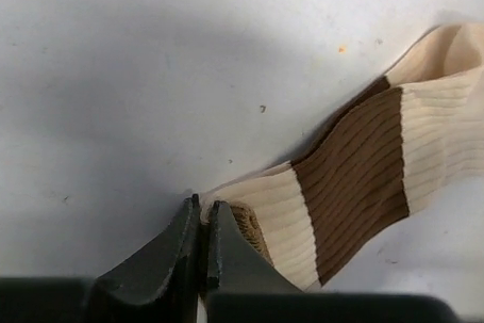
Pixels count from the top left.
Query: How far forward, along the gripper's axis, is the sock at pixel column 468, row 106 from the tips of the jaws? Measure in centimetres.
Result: Around 7.4 cm
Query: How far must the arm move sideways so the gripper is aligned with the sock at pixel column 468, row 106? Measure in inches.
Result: Right by 5.0 in
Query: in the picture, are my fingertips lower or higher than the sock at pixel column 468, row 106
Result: Lower
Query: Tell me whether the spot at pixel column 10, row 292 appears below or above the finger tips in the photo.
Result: Below
